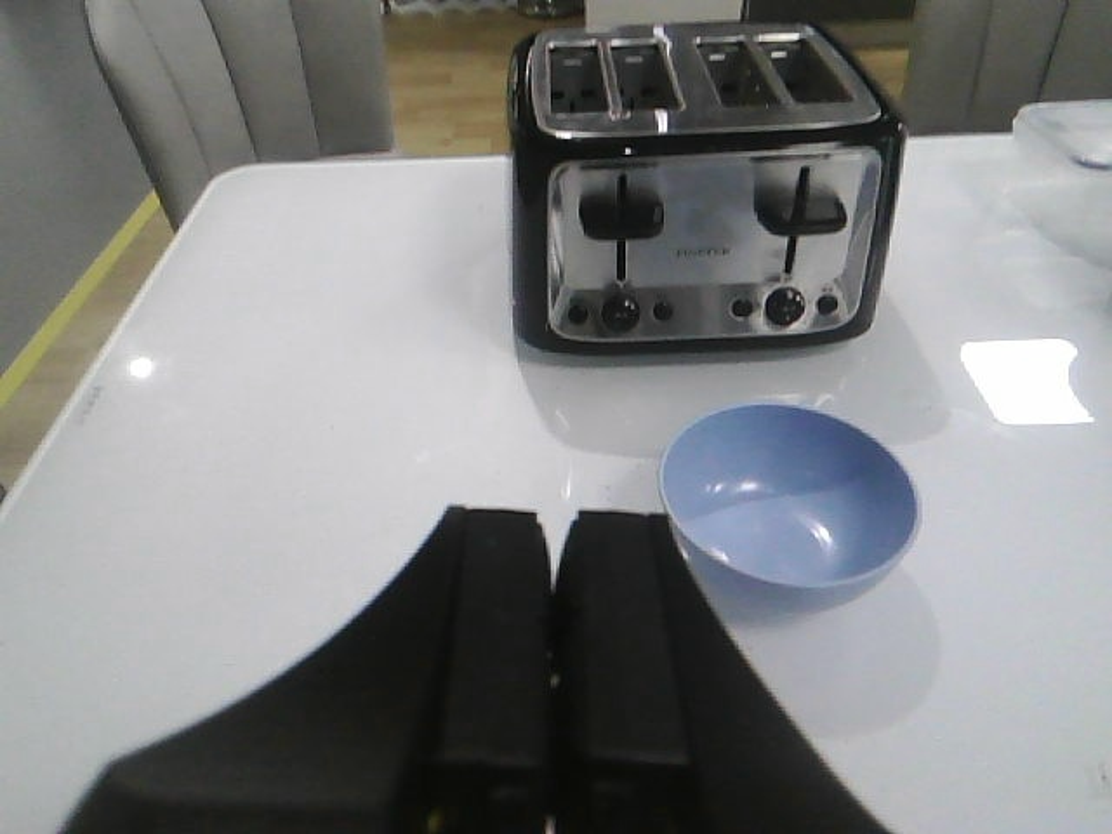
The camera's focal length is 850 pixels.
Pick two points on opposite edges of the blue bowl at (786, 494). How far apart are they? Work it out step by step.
Actual size ≈ 13.4 cm
Edges: (664, 454), (911, 537)
Apparent size = √((911 − 664)² + (537 − 454)²) = 261 px
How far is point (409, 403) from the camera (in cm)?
60.9
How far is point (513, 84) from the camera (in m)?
0.630
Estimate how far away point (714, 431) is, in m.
0.505
